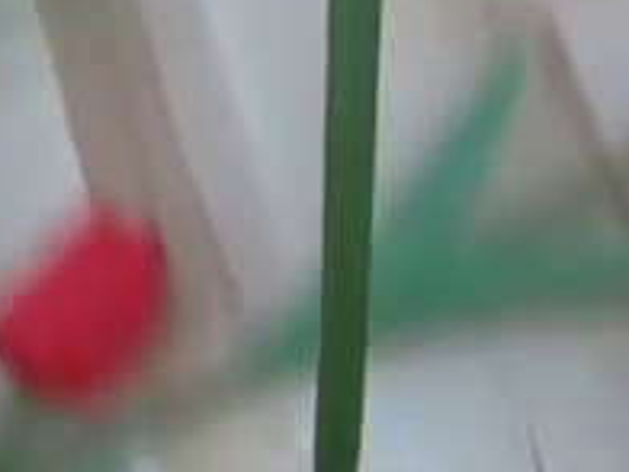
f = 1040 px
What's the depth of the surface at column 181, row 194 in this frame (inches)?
10.5 in.
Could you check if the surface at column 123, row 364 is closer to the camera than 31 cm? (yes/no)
yes
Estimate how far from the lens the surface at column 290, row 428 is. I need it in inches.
Somewhere near 9.6 in.
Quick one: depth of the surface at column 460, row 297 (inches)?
Estimated at 10.0 in.
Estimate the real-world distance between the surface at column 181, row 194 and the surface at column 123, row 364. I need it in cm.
Just about 5.2 cm.
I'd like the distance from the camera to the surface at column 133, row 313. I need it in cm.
About 23.1 cm from the camera.
